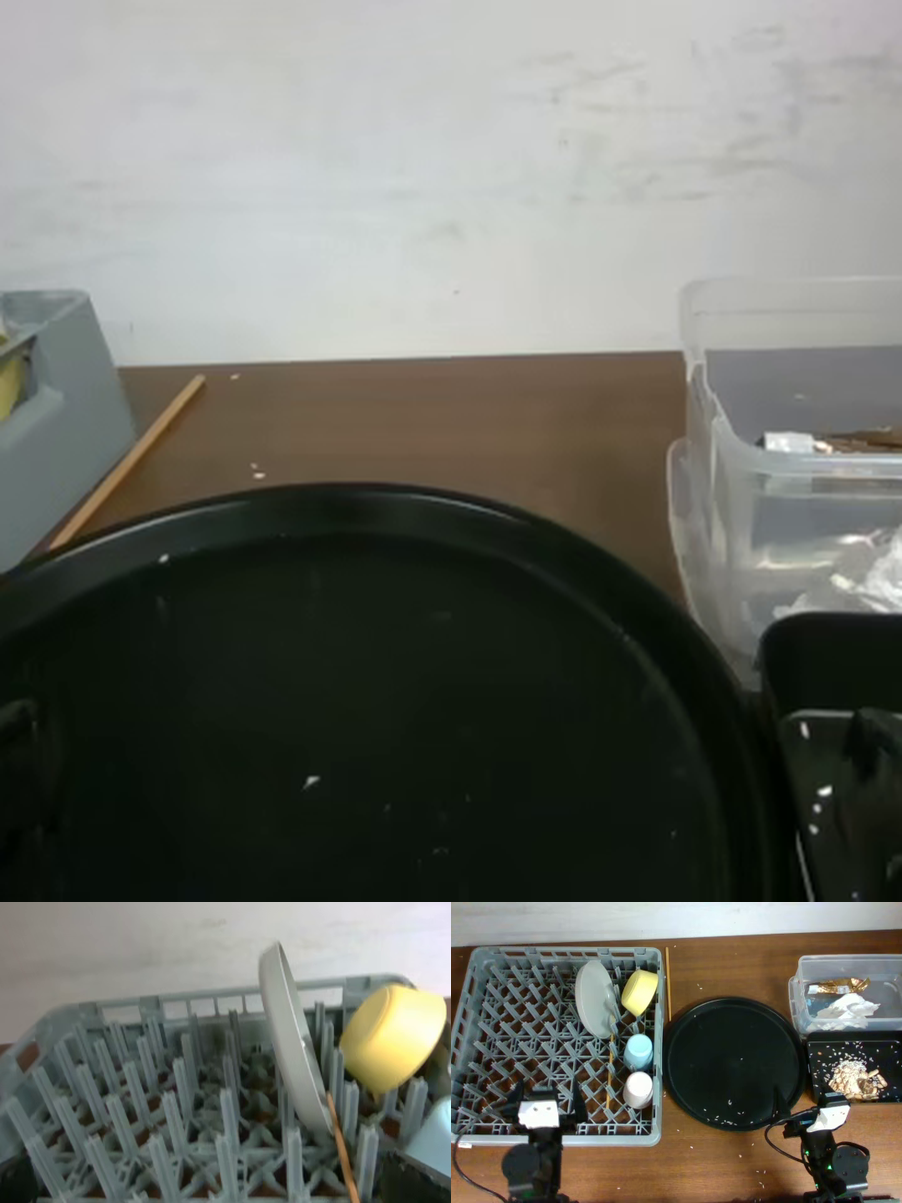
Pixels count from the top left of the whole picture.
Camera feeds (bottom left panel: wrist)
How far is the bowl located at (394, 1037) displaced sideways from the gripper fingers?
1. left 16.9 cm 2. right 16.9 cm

2

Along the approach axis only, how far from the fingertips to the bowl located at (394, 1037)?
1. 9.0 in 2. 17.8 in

1

